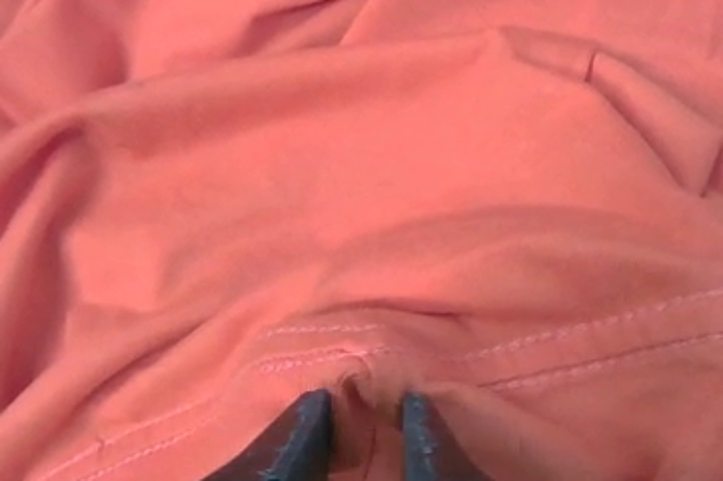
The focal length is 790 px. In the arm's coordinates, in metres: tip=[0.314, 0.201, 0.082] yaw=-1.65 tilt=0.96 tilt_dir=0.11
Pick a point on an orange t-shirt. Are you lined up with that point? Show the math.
Orange t-shirt: at (230, 128)
Spot straight below the gripper: (378, 413)
Offset right in the image ≈ -0.054 m
Offset up in the image ≈ 0.075 m
Image right, in the arm's axes = (cos(yaw), sin(yaw)) = (cos(-1.65), sin(-1.65)) = (-0.079, -0.997)
Image up, in the arm's axes = (-sin(yaw), cos(yaw)) = (0.997, -0.079)
Move = offset right · image right + offset up · image up = -0.054 · (-0.079, -0.997) + 0.075 · (0.997, -0.079) = (0.079, 0.048) m
Target = tip + move = (0.314, 0.201) + (0.079, 0.048) = (0.393, 0.249) m
Length of the move = √(0.079² + 0.048²) = 0.092 m
Lined up (within 0.02 m)? 0.092 ≥ 0.02, so no
